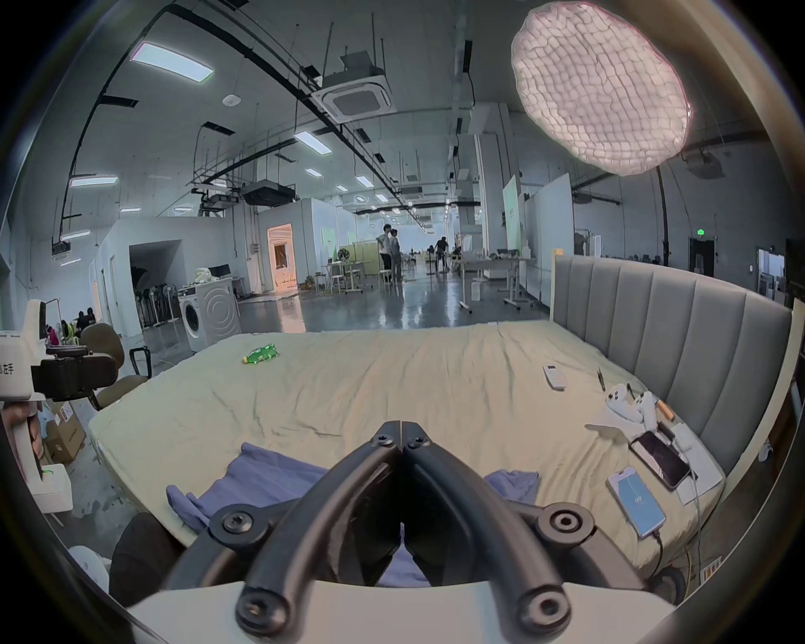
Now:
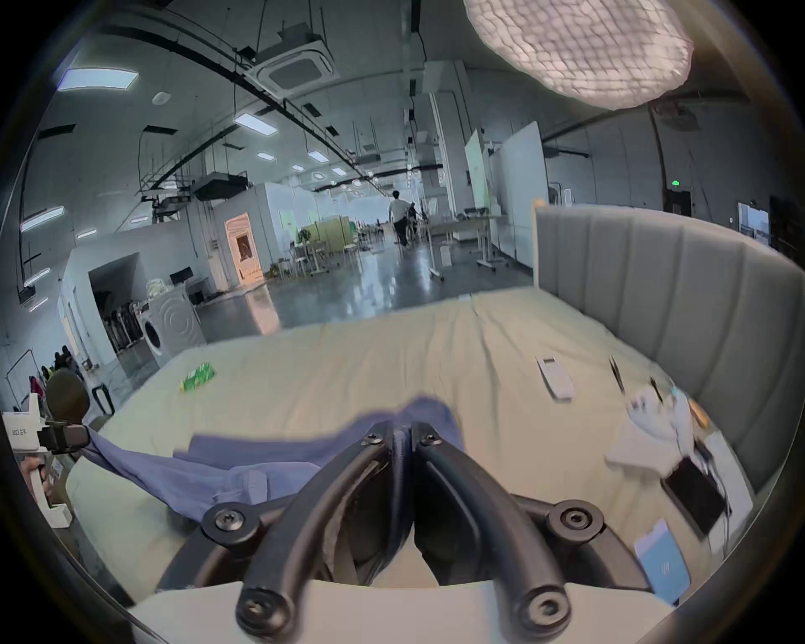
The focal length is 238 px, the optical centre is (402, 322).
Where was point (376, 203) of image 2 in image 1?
[412, 232]
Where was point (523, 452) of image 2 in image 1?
[529, 413]
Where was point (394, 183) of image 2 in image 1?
[431, 216]
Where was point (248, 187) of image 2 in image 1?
[295, 200]
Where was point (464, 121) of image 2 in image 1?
[504, 164]
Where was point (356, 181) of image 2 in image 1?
[395, 209]
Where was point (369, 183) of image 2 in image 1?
[407, 212]
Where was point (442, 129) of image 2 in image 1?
[483, 169]
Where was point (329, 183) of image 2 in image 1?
[370, 207]
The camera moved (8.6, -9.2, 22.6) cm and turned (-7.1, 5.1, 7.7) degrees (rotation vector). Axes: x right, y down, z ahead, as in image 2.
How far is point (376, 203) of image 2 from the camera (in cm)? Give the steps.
In image 1: (412, 232)
Lens distortion: too large to triangulate
Depth ≈ 663.2 cm
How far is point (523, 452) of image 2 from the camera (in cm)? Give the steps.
In image 1: (529, 413)
Lens distortion: too large to triangulate
Depth ≈ 31.1 cm
